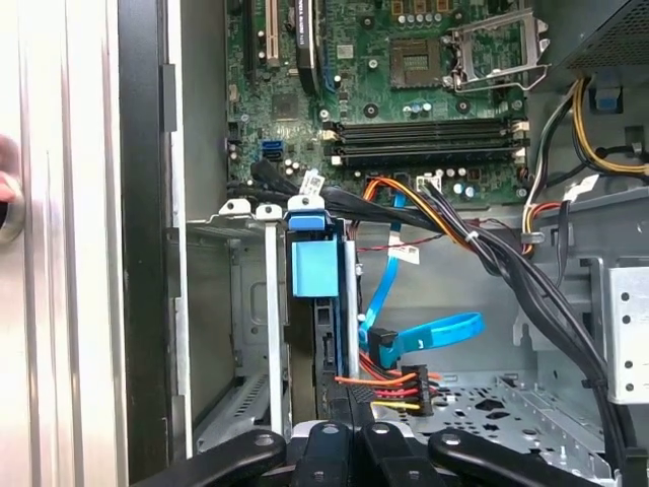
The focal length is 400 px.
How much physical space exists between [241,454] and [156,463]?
4.01 inches

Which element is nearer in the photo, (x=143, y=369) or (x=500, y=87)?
(x=143, y=369)

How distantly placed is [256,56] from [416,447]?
0.319 metres

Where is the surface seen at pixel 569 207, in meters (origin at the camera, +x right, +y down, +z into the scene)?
(0.158, -0.026, 0.255)

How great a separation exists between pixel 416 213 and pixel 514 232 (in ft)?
0.337

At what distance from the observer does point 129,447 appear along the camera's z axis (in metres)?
0.176

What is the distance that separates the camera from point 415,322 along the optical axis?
13.49 inches

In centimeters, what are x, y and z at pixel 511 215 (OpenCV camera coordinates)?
(15.5, -2.7, 32.8)

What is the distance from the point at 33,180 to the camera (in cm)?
36.5

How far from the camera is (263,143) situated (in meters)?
0.330

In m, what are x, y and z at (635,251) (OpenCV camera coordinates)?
(0.162, 0.002, 0.205)

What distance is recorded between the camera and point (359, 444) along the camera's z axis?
0.117 m

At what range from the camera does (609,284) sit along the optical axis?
0.582ft

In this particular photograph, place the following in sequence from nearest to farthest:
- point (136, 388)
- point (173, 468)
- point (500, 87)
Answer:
point (173, 468) → point (136, 388) → point (500, 87)

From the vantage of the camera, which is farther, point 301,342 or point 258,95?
point 258,95

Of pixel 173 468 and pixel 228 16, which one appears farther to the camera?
pixel 228 16

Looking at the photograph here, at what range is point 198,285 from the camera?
0.264 m

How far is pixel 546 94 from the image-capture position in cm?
33.2

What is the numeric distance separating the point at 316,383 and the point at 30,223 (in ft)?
1.073

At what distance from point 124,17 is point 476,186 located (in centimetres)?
26.2

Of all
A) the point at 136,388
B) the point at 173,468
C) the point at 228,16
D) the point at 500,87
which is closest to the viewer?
the point at 173,468

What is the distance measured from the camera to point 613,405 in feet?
0.646

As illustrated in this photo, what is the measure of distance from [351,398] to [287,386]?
0.054m
